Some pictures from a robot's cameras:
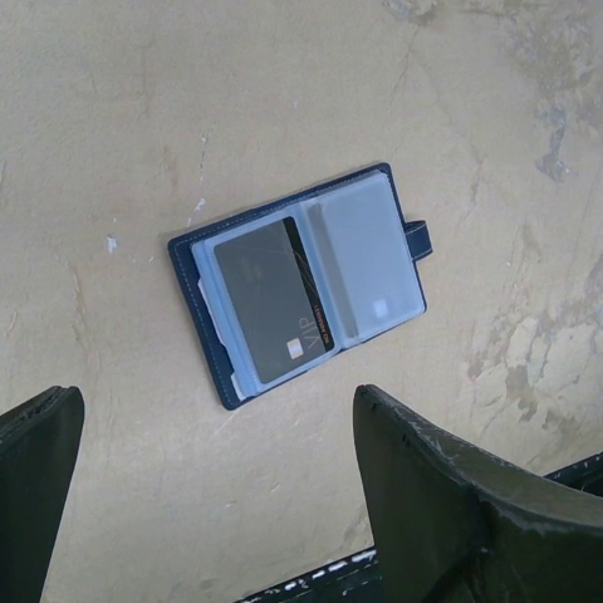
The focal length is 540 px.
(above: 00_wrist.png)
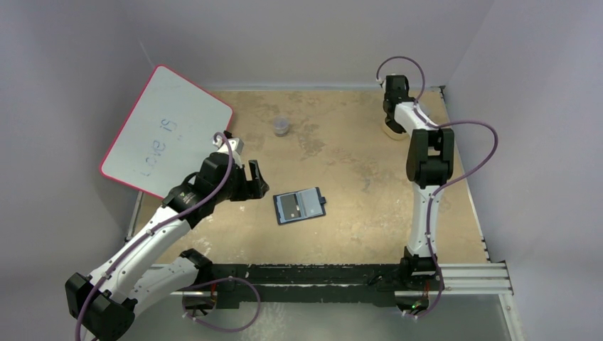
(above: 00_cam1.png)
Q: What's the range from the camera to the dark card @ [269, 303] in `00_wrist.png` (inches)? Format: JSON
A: {"result_in": 12}
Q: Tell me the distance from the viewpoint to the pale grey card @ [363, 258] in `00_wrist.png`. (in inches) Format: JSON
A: {"result_in": 13}
